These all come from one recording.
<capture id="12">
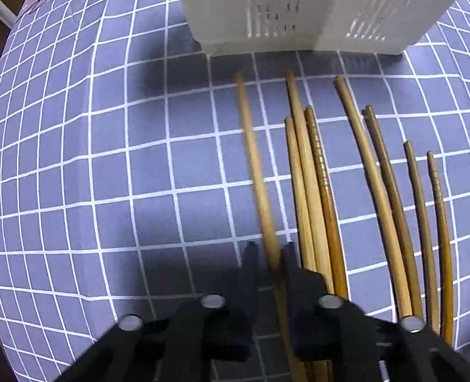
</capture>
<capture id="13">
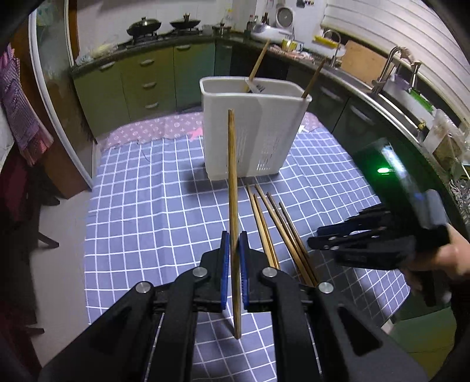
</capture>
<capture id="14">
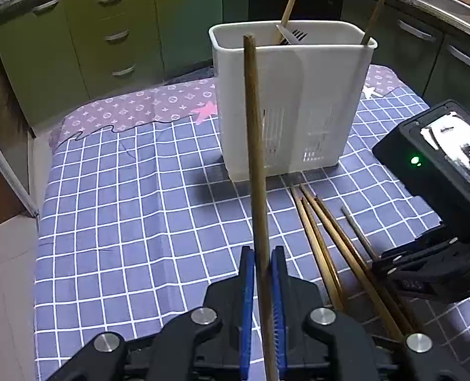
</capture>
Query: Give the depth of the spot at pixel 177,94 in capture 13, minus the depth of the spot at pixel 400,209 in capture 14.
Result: 118.0 centimetres.
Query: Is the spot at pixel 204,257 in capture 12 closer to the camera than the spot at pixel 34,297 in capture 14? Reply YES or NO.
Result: YES.
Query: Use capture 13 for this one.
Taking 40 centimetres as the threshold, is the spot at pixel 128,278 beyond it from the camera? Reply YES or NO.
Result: NO.
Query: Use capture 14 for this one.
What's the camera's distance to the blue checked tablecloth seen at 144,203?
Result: About 32.4 centimetres.
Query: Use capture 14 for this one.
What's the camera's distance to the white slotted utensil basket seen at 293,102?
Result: About 26.4 centimetres.
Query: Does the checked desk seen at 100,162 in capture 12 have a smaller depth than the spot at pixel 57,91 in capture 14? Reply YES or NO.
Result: YES.
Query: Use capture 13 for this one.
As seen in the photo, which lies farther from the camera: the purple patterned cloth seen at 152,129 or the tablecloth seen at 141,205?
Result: The purple patterned cloth.
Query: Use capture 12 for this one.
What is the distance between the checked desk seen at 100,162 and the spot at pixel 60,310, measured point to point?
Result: About 10.2 centimetres.
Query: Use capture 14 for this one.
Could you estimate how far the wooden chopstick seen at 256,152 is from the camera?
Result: About 12.9 centimetres.
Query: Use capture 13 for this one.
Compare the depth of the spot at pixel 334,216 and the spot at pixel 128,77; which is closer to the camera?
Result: The spot at pixel 334,216.
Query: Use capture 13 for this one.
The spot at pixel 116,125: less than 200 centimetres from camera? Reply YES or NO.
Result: YES.
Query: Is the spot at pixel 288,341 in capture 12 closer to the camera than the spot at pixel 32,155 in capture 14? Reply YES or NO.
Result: YES.
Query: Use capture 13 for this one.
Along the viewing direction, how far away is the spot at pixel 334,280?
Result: About 22.0 centimetres.
